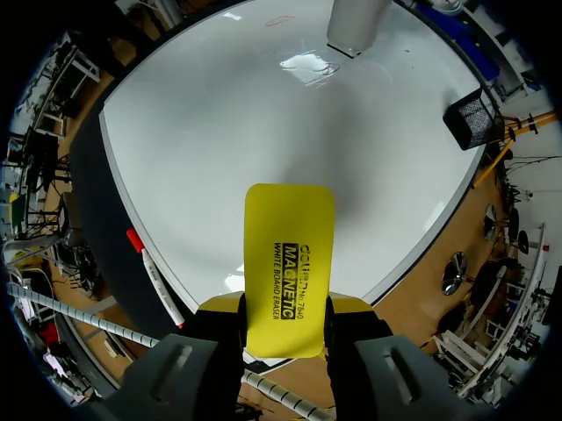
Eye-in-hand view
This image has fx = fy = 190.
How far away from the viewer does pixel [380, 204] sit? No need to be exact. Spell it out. twenty centimetres
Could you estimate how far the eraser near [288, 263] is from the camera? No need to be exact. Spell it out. nine centimetres
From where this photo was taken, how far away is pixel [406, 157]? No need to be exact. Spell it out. twenty centimetres
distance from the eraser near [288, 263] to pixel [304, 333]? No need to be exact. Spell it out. four centimetres
